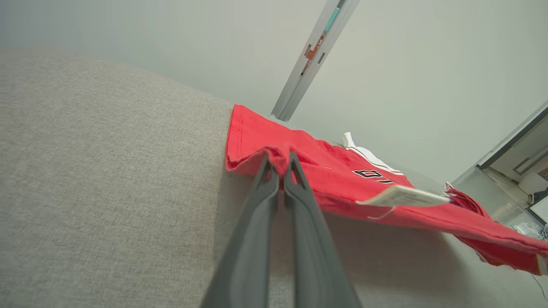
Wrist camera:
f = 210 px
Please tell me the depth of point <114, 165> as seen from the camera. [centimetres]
19.0 centimetres
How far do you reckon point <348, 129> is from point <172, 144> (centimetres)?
70.8 centimetres
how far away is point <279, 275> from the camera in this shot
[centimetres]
18.0 centimetres
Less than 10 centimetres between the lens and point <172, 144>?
nope
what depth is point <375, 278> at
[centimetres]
22.3 centimetres
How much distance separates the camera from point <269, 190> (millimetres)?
80 millimetres
